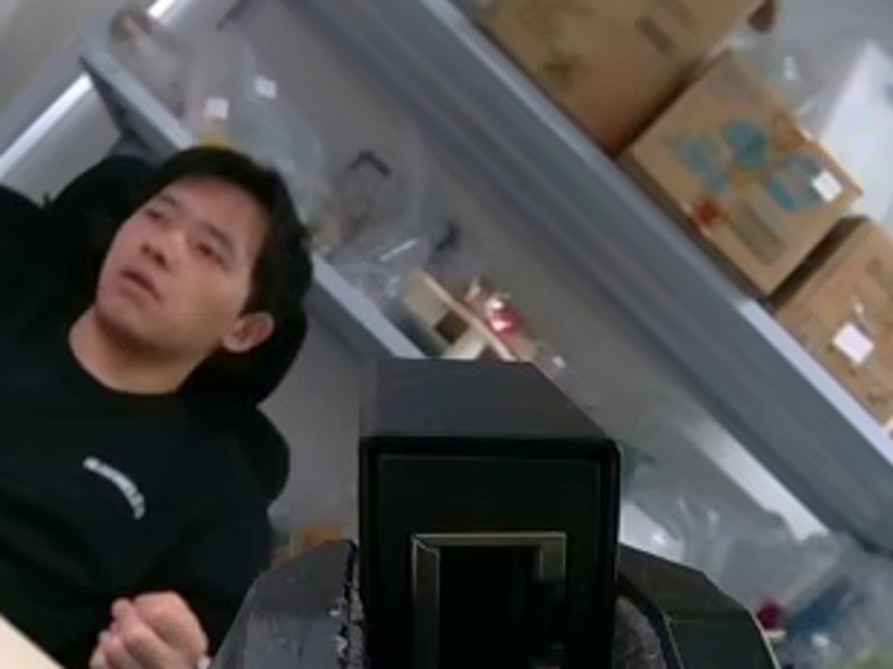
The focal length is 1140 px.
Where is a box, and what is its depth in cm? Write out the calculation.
Position in the image: (725, 156)
Edges: (674, 104), (816, 242)
Size in the image = sqrt((816 - 674)^2 + (242 - 104)^2) = 198 px
True size ≈ 26.5 cm
Depth = focal length * true size / size in the image = 1140 * 26.5 / 198 = 152.6 cm
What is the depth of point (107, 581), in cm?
102.3
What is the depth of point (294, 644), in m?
0.074
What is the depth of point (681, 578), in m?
0.088
